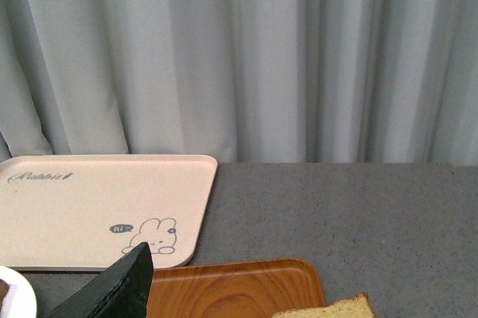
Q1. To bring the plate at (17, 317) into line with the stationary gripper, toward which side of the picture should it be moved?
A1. right

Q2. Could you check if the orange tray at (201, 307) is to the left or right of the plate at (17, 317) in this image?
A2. right

